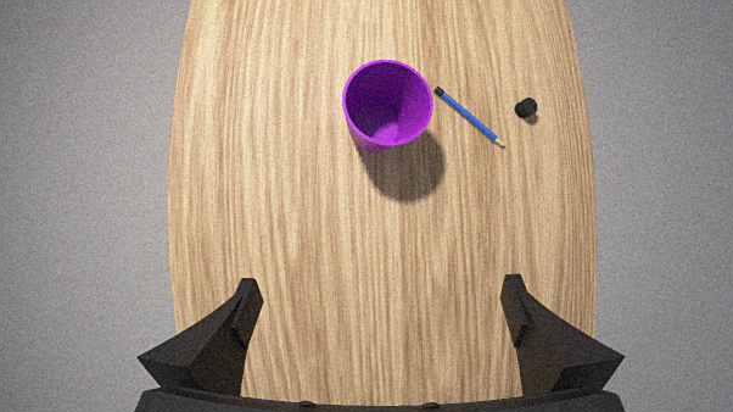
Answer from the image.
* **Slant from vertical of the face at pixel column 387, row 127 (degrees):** 90 degrees
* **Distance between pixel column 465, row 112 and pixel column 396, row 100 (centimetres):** 9 cm
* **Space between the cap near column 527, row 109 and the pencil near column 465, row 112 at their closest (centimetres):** 5 cm
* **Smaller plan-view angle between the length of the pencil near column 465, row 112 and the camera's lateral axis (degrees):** 37 degrees
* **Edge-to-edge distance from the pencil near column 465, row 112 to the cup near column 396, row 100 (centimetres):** 6 cm
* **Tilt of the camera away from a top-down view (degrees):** 7 degrees
